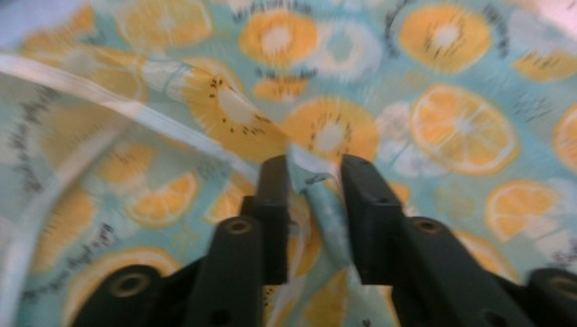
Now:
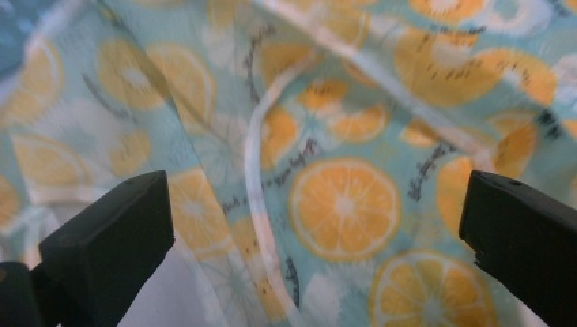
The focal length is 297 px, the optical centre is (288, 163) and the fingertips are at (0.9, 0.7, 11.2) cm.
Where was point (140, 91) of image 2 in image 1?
out of view
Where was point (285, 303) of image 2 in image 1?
out of view
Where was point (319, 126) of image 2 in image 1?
[117, 206]
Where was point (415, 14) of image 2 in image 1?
[242, 56]
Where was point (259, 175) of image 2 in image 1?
[21, 285]
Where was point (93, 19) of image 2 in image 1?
out of view
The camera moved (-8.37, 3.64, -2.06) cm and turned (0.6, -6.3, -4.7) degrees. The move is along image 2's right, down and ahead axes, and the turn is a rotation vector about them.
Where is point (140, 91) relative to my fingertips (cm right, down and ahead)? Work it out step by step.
Match in image 1: out of view, so can't triangulate
Depth: about 19.2 cm
Right of the camera = (x - centre x) * depth / focal length = (140 - 288) * 19.2 / 297 = -9.6 cm
Down from the camera = (y - centre y) * depth / focal length = (91 - 163) * 19.2 / 297 = -4.7 cm
Offset = (right, down, depth) - fingertips = (-9.6, -4.7, 19.2) - (0.9, 0.7, 11.2) = (-10.5, -5.4, 8.0) cm
If I closed now, would that point be between the fingertips? no
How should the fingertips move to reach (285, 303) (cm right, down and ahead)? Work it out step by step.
Match in image 1: out of view, so can't triangulate
Depth: about 13.0 cm
Right of the camera = (x - centre x) * depth / focal length = (285 - 288) * 13.0 / 297 = -0.1 cm
Down from the camera = (y - centre y) * depth / focal length = (303 - 163) * 13.0 / 297 = 6.1 cm
Offset = (right, down, depth) - fingertips = (-0.1, 6.1, 13.0) - (0.9, 0.7, 11.2) = (-1.0, 5.4, 1.8) cm
If I closed now, would that point be between the fingertips? no
